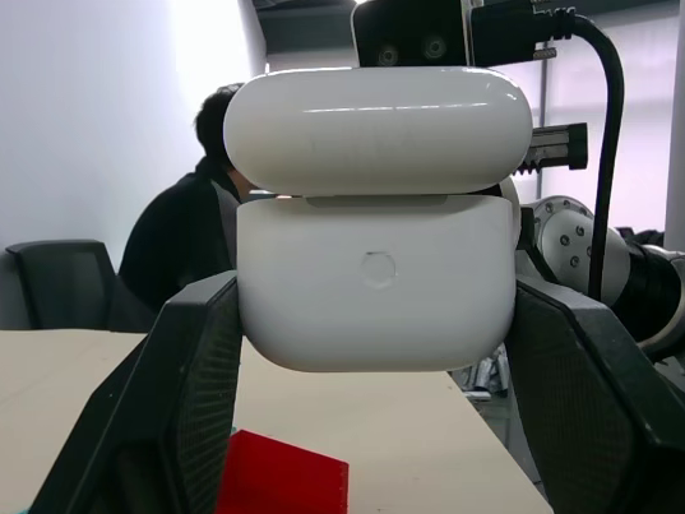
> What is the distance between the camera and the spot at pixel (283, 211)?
approximately 89 mm
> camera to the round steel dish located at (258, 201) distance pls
no round steel dish in this image
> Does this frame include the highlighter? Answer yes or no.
no
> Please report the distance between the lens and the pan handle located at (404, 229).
not in frame
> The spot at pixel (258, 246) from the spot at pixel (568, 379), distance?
approximately 55 mm
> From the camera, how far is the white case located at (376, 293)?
approximately 86 mm
